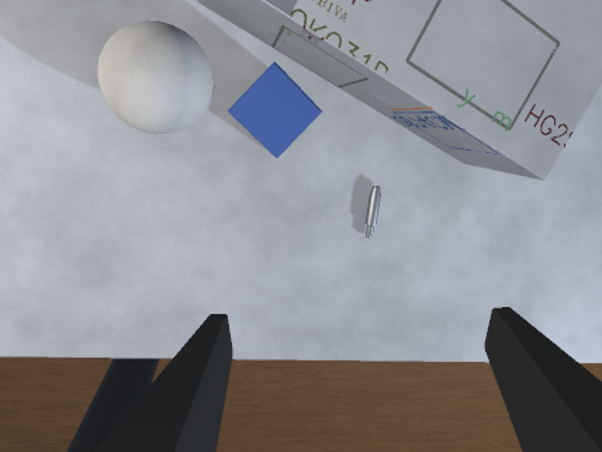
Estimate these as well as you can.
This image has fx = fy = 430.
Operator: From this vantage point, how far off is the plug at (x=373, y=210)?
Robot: 325 millimeters.
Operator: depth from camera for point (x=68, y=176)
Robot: 297 millimeters.
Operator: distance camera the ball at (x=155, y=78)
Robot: 230 millimeters.
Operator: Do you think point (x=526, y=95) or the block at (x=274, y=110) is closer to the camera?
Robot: Point (x=526, y=95).
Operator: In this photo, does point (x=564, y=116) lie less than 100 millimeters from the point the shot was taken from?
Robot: No.
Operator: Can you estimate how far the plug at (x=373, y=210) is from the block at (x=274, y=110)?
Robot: 111 millimeters.
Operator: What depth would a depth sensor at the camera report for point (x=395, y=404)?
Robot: 1508 millimeters.
